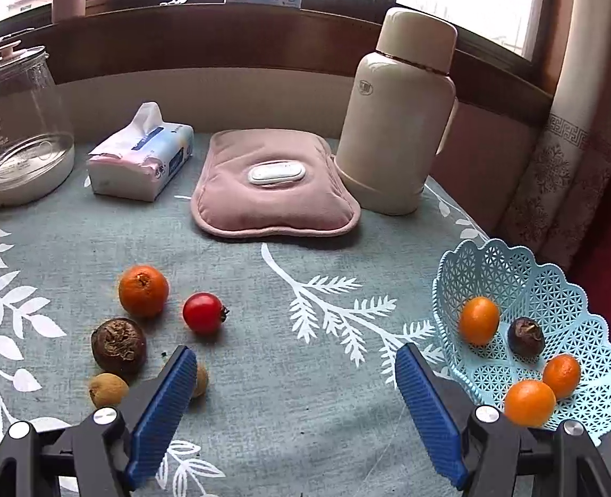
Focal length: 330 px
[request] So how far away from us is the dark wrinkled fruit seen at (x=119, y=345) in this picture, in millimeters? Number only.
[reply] 180
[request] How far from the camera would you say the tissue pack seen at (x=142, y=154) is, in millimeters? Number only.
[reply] 318
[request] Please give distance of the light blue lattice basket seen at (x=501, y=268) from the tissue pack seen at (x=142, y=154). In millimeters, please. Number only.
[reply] 397
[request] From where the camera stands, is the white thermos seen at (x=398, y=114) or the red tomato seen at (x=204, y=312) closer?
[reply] red tomato
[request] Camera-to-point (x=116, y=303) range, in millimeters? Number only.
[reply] 227
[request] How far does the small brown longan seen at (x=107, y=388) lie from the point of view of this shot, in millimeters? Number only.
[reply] 154
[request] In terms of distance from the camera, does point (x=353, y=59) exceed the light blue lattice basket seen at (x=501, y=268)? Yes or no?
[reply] yes
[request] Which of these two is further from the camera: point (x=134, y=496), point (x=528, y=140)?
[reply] point (x=528, y=140)
